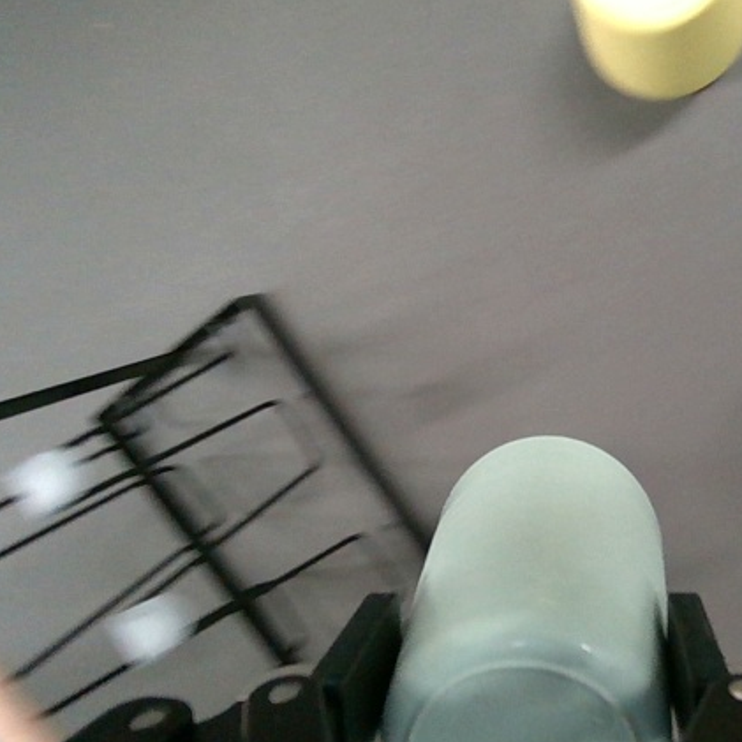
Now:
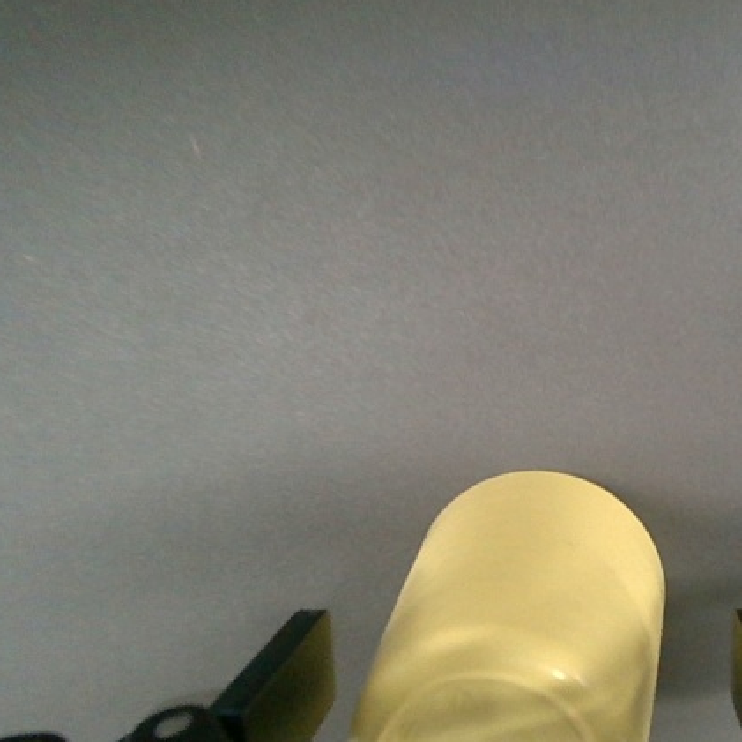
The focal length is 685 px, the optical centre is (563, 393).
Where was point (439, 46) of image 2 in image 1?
out of view
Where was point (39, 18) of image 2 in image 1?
out of view
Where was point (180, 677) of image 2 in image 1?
[430, 122]
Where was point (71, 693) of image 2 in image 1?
[364, 148]
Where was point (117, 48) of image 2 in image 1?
out of view
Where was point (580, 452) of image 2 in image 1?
out of view
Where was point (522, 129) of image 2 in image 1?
out of view
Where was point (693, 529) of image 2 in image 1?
out of view
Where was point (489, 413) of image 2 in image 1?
out of view
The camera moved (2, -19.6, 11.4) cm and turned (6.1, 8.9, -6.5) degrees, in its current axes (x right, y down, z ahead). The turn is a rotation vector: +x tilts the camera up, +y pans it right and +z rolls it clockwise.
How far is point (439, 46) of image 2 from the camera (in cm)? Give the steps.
Match in image 1: out of view, so can't triangulate
Estimated depth ≈ 18.5 cm
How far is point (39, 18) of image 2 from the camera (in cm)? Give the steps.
Match in image 1: out of view, so can't triangulate
Estimated depth ≈ 18.9 cm
